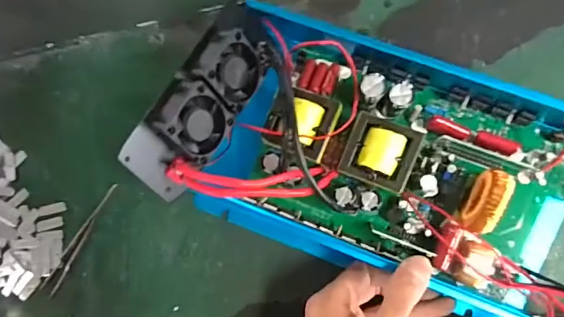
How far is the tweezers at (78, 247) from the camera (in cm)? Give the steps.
Edges: (118, 184), (47, 292)
Actual span across the line of sight ≈ 11.3 cm
Span in the image = √((118 − 47)² + (292 − 184)²) = 129 px
Focal length ≈ 420 px
Depth = focal length × actual span / span in the image = 420 × 11.3 / 129 = 36.8 cm
